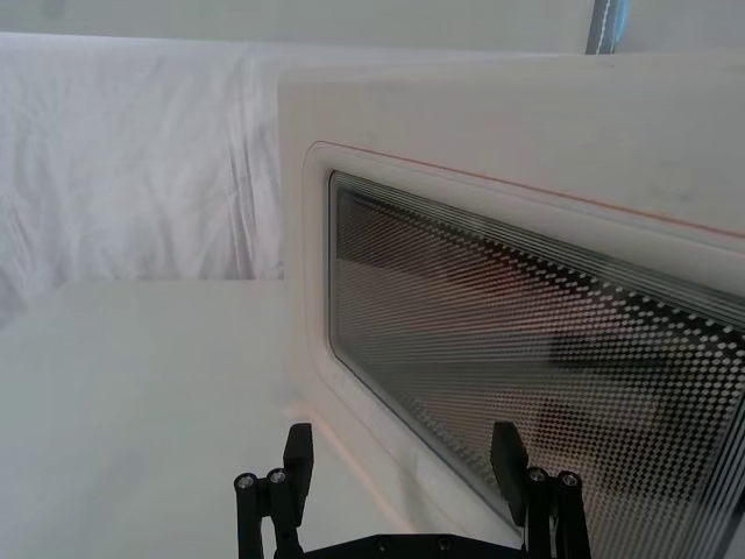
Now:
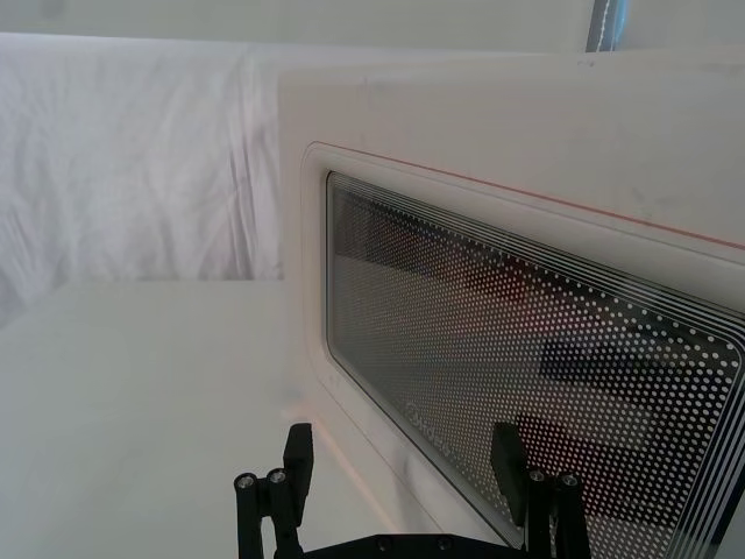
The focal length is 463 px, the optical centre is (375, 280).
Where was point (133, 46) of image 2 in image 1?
[133, 45]
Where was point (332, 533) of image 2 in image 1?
[333, 532]
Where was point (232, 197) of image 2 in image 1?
[232, 196]
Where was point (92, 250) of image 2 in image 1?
[92, 250]
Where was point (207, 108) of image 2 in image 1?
[208, 108]
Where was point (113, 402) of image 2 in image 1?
[114, 401]
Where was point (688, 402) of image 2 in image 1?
moved
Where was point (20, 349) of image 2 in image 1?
[21, 349]
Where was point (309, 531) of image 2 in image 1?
[309, 530]
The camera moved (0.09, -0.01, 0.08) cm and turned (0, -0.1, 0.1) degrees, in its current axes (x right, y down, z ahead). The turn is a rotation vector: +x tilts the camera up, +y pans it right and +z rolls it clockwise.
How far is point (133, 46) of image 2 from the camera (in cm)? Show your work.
Same point in image 1: (133, 45)
Lens distortion: small
With the camera's turn undone = (133, 45) rotated by (0, 0.1, -0.1) degrees = (134, 46)
Disparity in x = 134 - 133 = 1 px, too small to triangulate
Estimated depth ≈ 58.8 cm
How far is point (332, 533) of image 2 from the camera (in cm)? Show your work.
Same point in image 1: (333, 532)
Lens distortion: small
With the camera's turn undone = (333, 532) rotated by (0, 0.1, -0.1) degrees = (334, 532)
Disparity in x = 334 - 332 = 2 px, too small to triangulate
Estimated depth ≈ 27.7 cm
